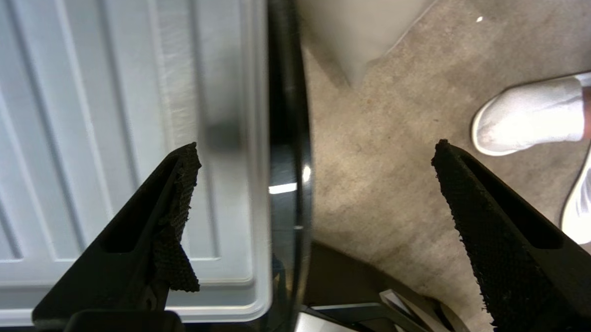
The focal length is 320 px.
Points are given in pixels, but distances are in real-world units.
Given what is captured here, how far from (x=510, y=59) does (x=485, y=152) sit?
16.0 centimetres

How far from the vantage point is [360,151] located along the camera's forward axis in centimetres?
59.0

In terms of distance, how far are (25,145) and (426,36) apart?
21.10 inches

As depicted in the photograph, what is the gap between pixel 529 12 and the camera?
0.51 m

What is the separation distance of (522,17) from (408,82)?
0.641ft

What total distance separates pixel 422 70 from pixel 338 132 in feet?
0.56

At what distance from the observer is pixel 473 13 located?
0.51 meters

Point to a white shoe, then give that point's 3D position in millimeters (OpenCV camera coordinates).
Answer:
(525, 117), at (378, -80, 535)

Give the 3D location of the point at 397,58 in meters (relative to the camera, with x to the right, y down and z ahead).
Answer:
(0.166, -0.177, 0.529)

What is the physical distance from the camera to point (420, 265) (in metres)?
0.69

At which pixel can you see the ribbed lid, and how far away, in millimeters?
(91,135), 155 millimeters

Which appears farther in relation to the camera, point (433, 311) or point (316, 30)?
point (433, 311)

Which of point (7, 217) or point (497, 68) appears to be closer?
point (7, 217)

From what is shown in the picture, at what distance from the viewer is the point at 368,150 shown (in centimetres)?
59.0

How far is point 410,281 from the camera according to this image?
0.71 m

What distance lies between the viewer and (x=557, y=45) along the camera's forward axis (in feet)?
1.74

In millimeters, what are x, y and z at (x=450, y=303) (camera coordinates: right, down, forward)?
(349, 312, 734)

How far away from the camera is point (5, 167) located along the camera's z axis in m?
0.16

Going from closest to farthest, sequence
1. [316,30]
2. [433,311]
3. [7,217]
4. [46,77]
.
1. [46,77]
2. [7,217]
3. [316,30]
4. [433,311]
